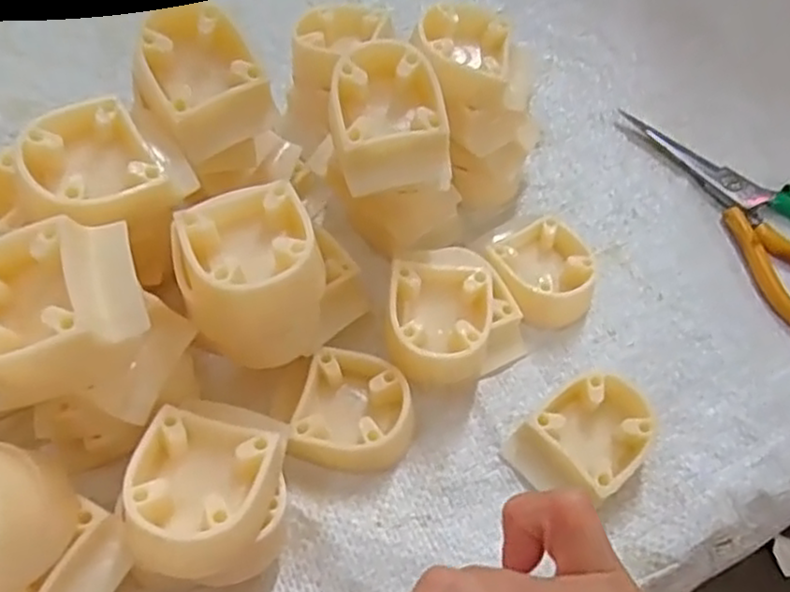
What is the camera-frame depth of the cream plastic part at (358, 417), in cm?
30.9
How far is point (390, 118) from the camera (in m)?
0.291
